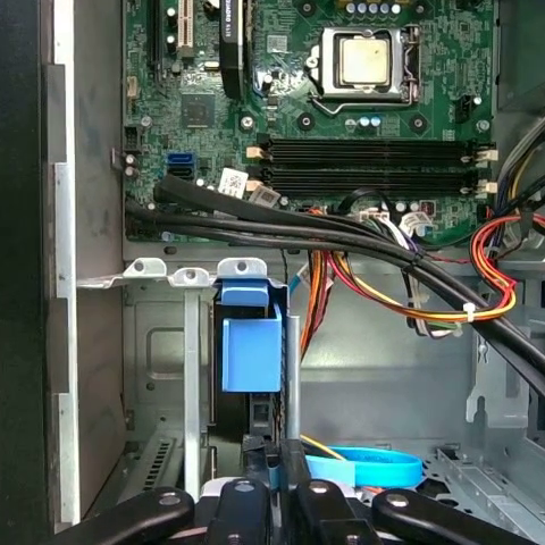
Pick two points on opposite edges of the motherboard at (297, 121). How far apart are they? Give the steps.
Real size: about 24.3 cm
Edges: (125, 121), (491, 121)
Size in the image = 491 - 125 = 366 px
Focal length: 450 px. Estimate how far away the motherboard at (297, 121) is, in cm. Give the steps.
Distance from the camera = focal length * real size / size in the image = 450 * 24.3 / 366 = 29.9 cm
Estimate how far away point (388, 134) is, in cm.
29.8
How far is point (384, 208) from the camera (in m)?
0.286
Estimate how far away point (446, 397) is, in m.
0.322
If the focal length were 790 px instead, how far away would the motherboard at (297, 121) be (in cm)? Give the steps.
Distance from the camera = focal length * real size / size in the image = 790 * 24.3 / 366 = 52.5 cm
